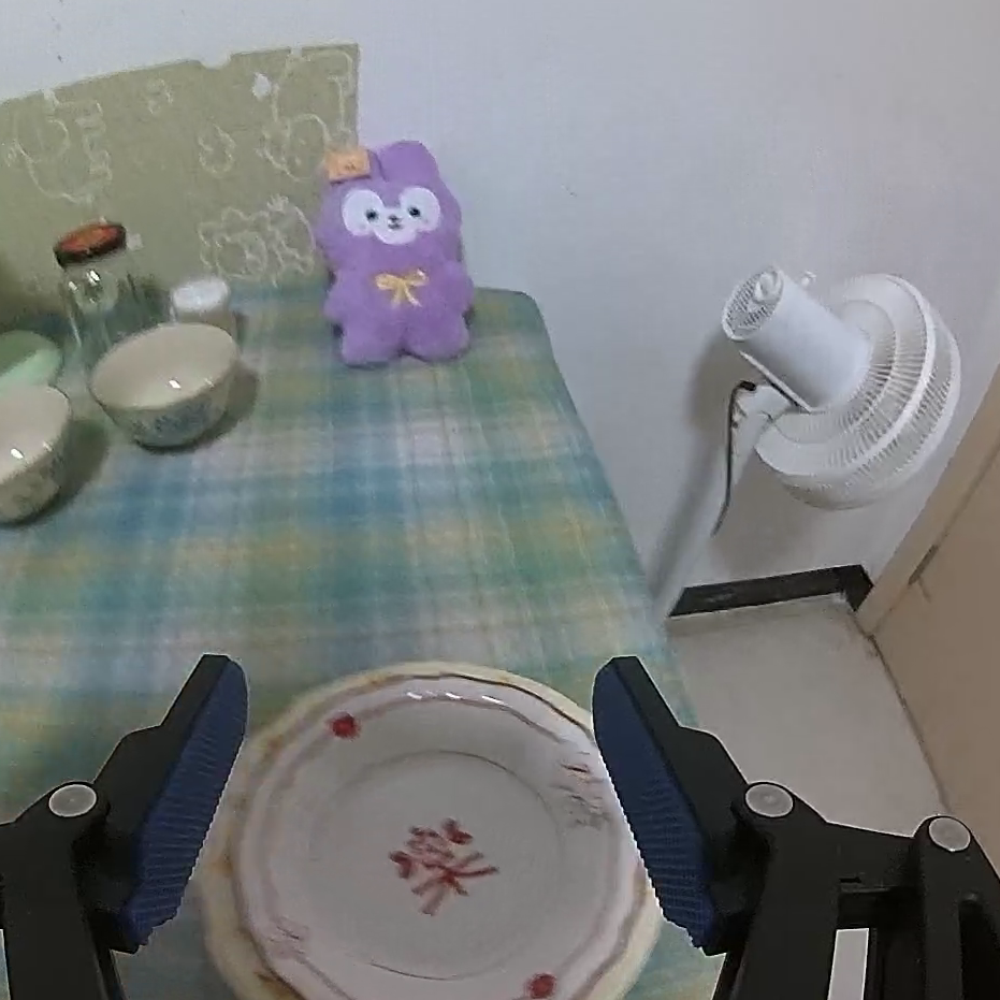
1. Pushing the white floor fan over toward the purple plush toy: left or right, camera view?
left
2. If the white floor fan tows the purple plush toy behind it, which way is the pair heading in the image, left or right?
right
